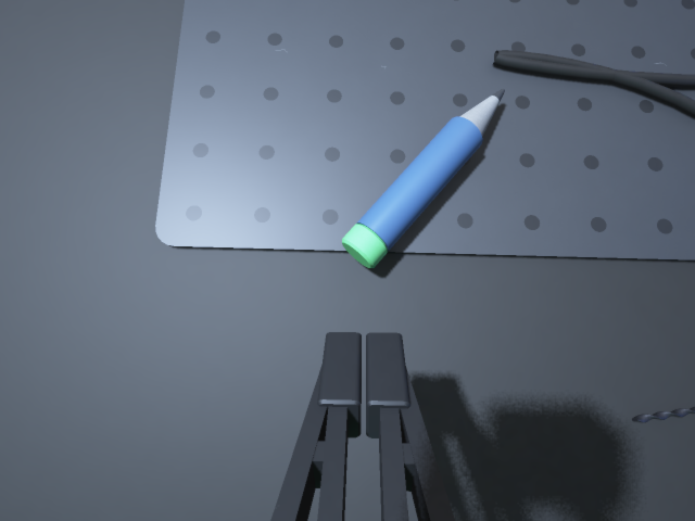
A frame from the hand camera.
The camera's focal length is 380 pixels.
> Which is farther out, pixel x=252, y=110 or the marker at pixel x=419, y=185?
pixel x=252, y=110
> Work out how far pixel x=462, y=46 is from the camera's viewpoint. Use cm.
about 17.7cm
> What's the spatial distance between pixel x=328, y=50 and the marker at pixel x=419, y=185 (cm)?
about 8.3cm
